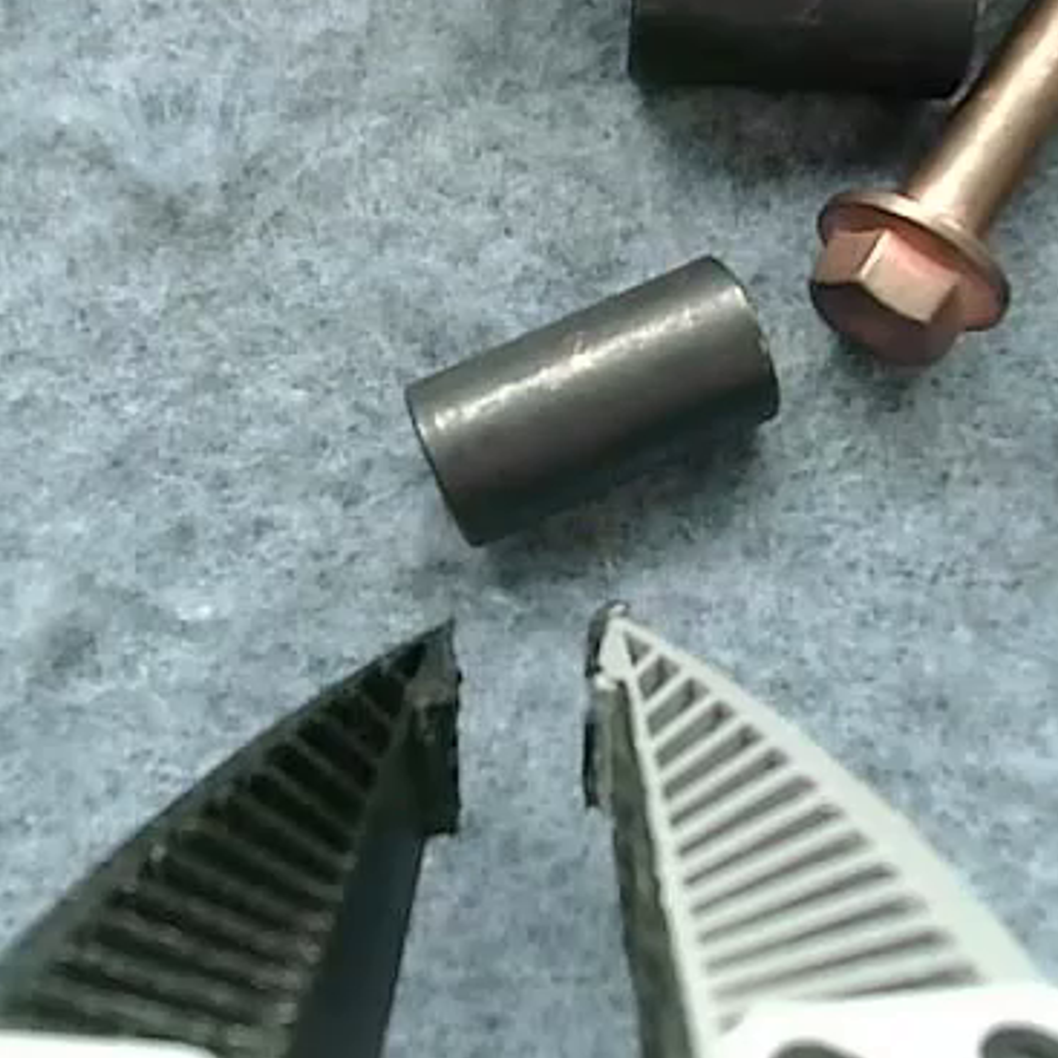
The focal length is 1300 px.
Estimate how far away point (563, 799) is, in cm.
13.6
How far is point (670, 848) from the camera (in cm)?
9.7
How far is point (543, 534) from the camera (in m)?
0.139
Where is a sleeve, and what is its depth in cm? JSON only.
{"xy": [592, 396], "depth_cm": 12.5}
